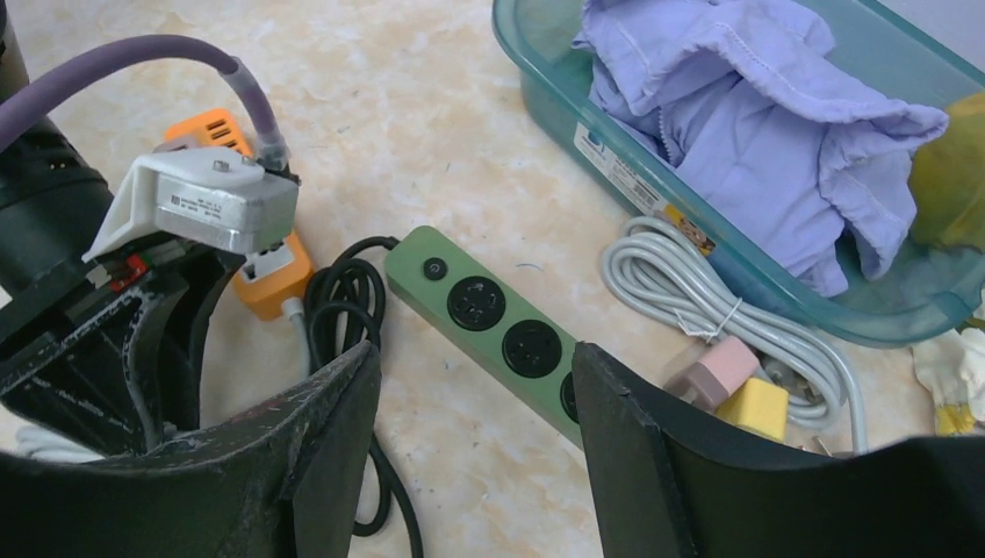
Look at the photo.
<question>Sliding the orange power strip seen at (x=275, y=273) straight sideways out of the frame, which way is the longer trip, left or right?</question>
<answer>right</answer>
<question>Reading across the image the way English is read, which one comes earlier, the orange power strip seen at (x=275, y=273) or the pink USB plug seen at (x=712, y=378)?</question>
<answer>the orange power strip</answer>
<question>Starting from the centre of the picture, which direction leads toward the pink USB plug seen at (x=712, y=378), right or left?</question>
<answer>right</answer>
